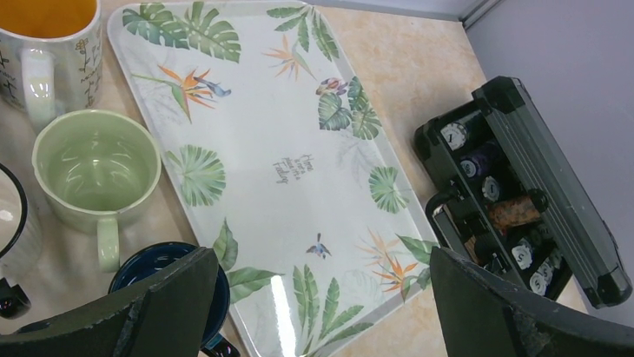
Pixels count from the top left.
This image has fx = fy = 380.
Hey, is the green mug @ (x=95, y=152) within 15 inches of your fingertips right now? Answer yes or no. yes
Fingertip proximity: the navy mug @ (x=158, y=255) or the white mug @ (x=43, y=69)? the navy mug
